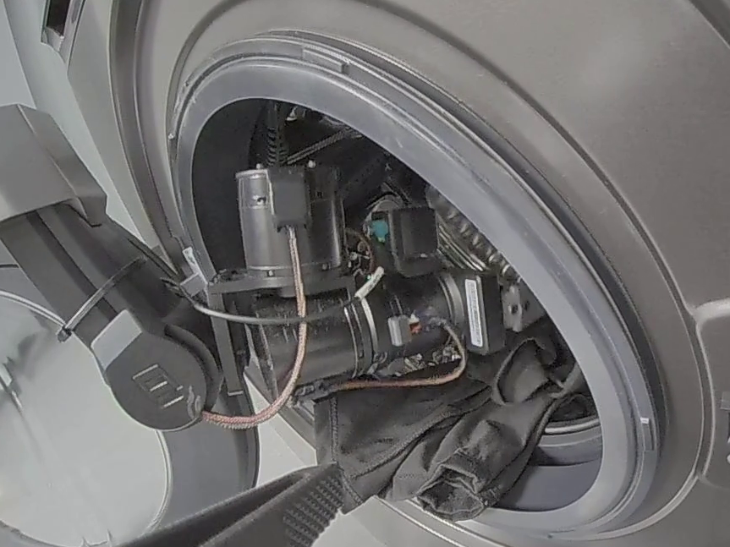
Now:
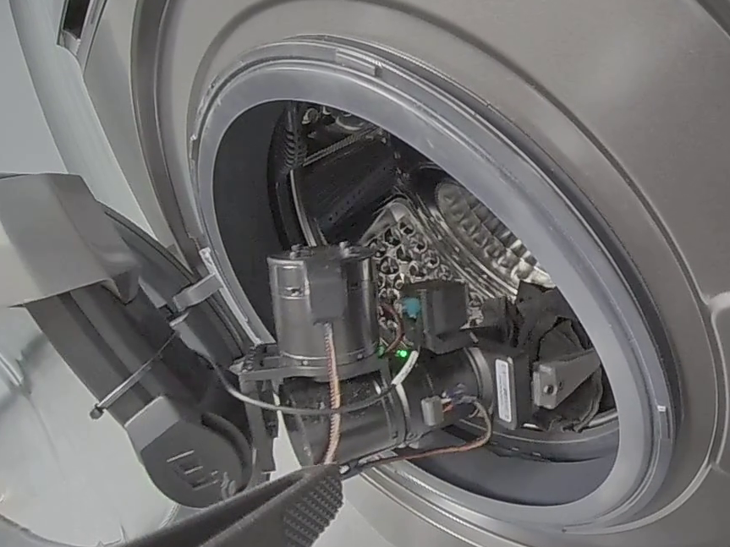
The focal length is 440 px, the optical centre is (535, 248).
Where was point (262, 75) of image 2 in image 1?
[234, 72]
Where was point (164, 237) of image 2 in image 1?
[148, 238]
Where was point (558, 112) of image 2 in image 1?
[536, 111]
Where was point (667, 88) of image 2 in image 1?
[650, 86]
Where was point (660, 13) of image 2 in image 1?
[642, 6]
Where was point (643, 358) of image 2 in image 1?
[625, 369]
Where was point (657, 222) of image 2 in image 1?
[641, 228]
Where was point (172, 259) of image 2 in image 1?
[156, 258]
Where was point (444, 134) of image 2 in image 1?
[418, 135]
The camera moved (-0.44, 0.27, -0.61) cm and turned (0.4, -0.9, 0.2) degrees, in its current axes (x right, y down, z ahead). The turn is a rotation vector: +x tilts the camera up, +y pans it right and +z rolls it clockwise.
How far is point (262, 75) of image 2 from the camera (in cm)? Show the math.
Match in image 1: (234, 72)
Lens distortion: too large to triangulate
Depth by eye ≈ 15.6 cm
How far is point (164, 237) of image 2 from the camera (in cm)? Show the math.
Match in image 1: (148, 238)
Lens distortion: too large to triangulate
Depth by eye ≈ 32.0 cm
